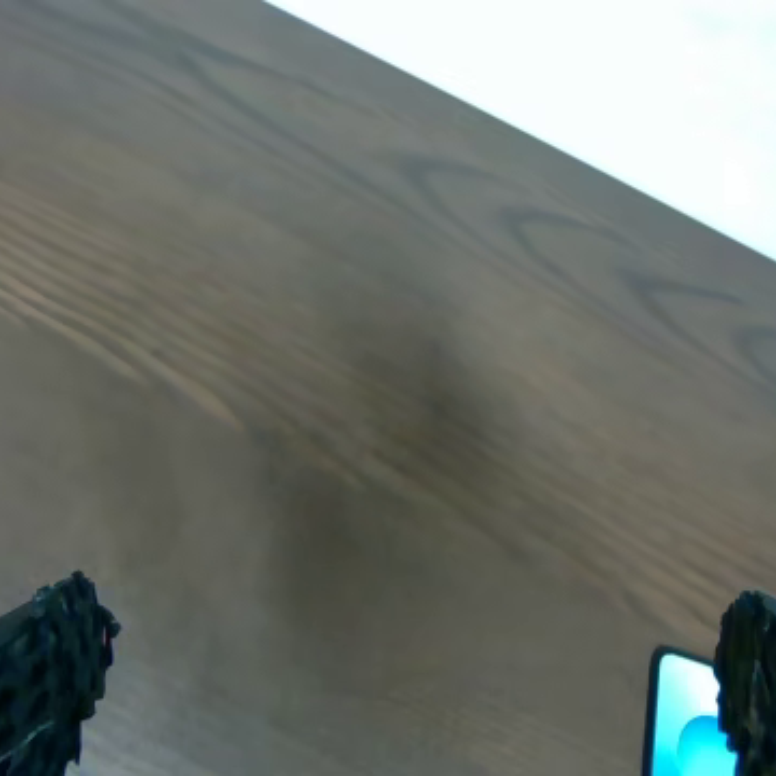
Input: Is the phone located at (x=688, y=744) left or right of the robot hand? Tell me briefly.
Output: Right.
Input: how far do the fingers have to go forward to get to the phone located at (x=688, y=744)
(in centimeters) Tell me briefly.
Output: About 18.6 centimetres along the axis.
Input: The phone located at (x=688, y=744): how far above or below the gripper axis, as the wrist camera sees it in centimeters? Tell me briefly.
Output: 27.0 centimetres down.
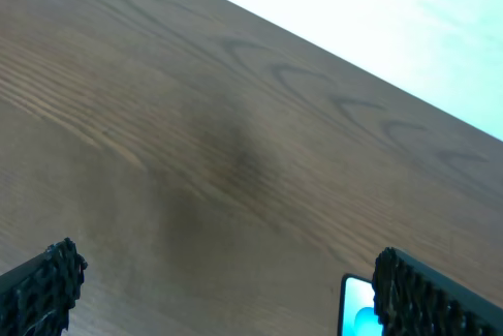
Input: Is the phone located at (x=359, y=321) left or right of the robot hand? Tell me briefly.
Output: Right.
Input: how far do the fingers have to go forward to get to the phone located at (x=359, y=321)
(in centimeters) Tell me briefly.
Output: About 18.6 centimetres along the axis.
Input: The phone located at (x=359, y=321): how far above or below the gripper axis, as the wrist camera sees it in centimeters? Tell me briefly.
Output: 27.1 centimetres down.
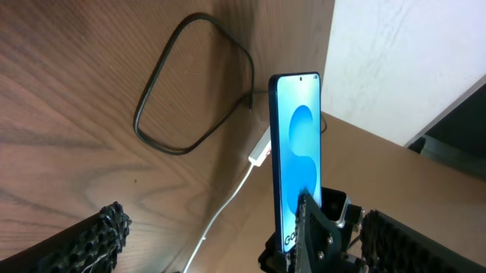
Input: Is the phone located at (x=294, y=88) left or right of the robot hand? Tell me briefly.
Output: Right.
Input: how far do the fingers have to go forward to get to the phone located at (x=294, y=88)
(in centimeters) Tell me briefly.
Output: About 12.8 centimetres along the axis.
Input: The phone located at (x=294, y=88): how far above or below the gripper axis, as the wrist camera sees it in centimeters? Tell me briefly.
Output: 1.9 centimetres up.
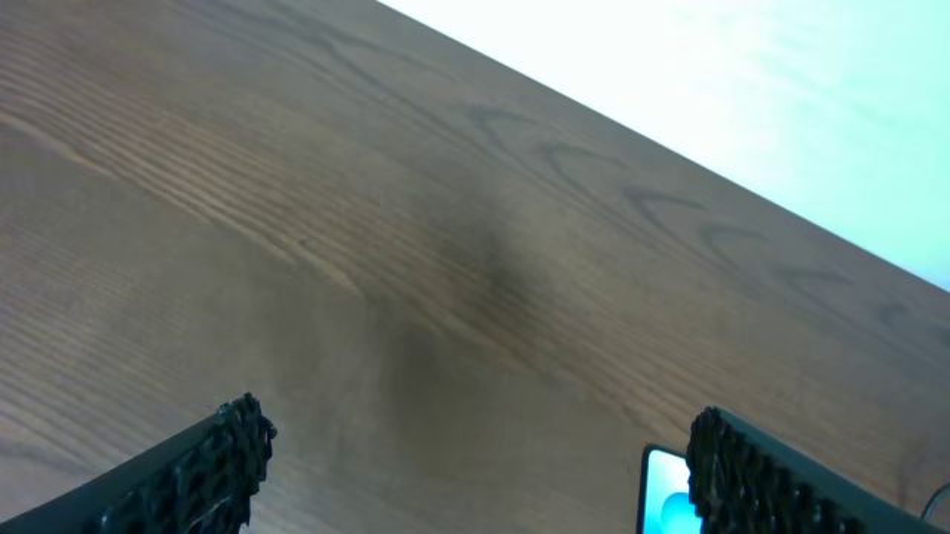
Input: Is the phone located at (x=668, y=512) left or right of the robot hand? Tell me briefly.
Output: Right.
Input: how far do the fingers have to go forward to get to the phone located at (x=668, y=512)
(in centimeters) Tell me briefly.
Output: About 18.6 centimetres along the axis.
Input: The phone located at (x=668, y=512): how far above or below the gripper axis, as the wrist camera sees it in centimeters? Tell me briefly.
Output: 27.1 centimetres down.
